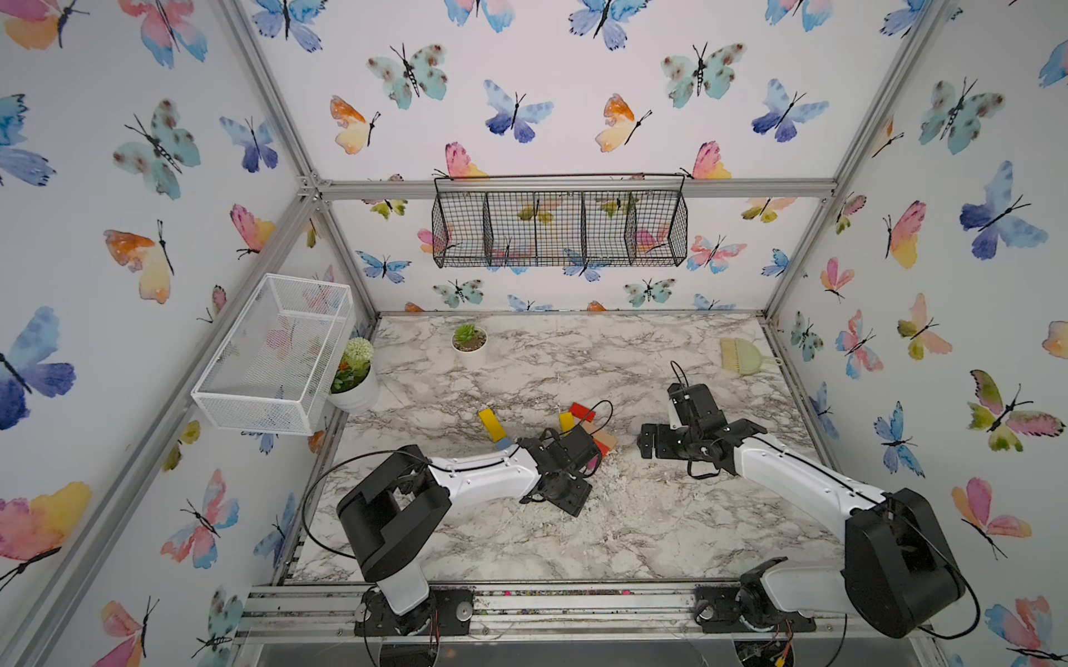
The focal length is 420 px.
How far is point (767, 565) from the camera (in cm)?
67.3
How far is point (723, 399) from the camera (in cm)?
105.5
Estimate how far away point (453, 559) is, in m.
0.82
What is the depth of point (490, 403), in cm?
104.3
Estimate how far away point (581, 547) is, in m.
0.83
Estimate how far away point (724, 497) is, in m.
0.89
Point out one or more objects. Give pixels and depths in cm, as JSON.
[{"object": "yellow block long", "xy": [498, 433], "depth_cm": 98.3}, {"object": "small potted succulent", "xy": [469, 341], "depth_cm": 105.8}, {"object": "aluminium front rail", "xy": [661, 607], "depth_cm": 76.3}]
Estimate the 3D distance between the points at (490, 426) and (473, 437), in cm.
4.7
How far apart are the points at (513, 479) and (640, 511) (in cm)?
41.6
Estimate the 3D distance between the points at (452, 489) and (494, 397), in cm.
56.6
